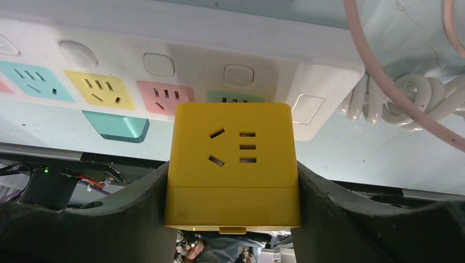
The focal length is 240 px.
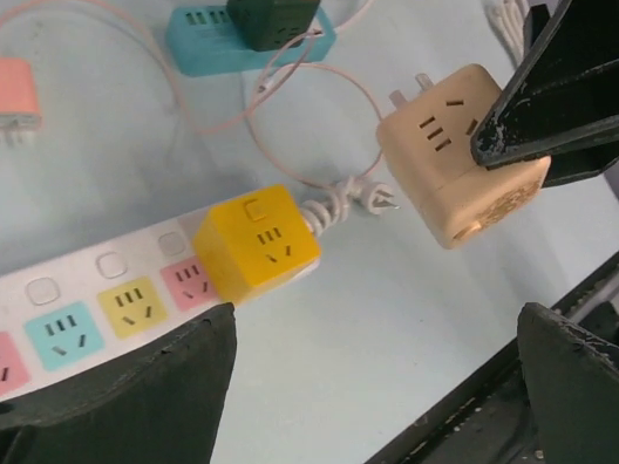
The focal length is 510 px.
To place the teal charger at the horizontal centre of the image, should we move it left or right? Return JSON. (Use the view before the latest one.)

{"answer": "right"}

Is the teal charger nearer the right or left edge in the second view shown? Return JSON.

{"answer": "left"}

